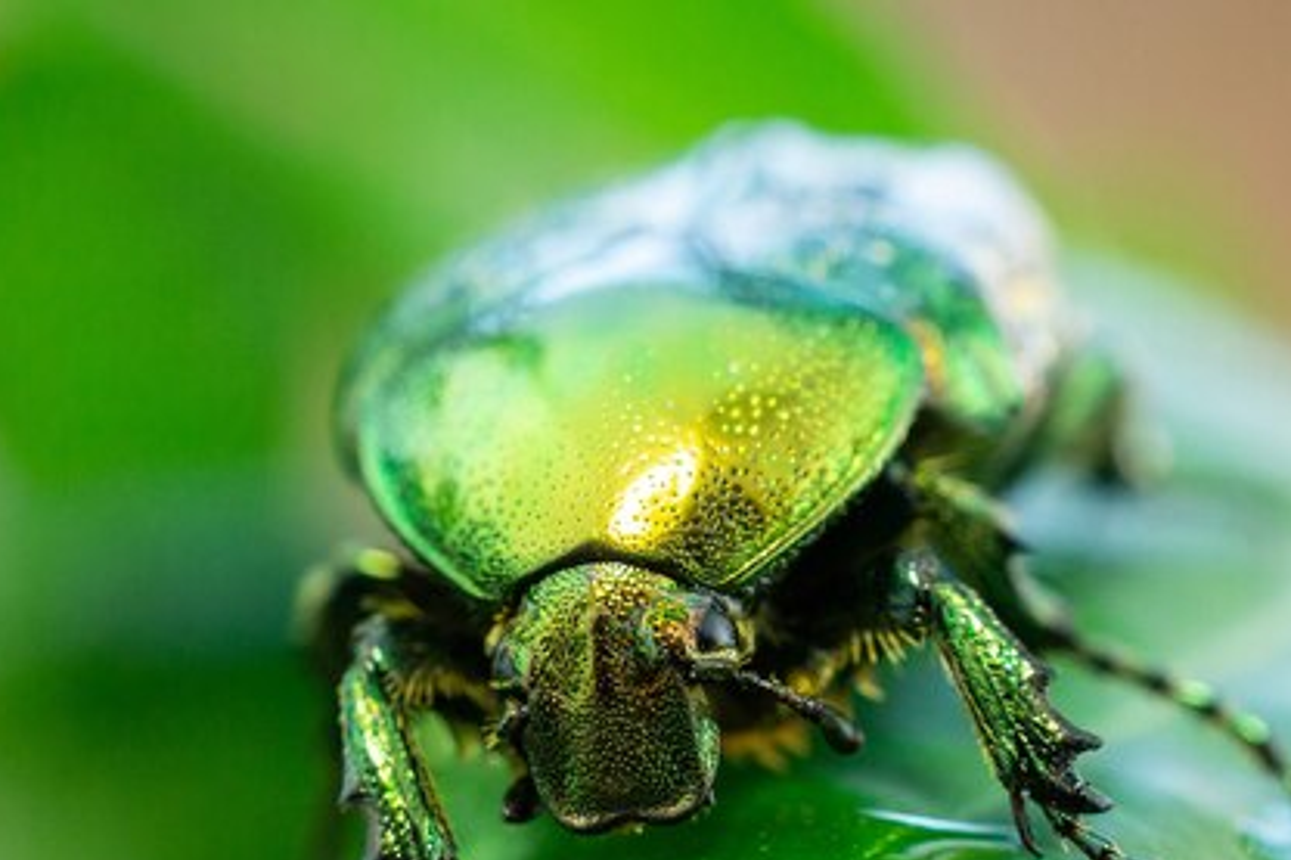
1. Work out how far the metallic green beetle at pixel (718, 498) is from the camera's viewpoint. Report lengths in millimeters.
47
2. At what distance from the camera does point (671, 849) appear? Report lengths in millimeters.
45
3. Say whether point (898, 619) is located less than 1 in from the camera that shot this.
No
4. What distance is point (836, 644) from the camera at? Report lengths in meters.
0.049
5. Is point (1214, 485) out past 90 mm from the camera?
No
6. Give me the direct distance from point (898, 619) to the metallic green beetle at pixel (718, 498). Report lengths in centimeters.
0.3
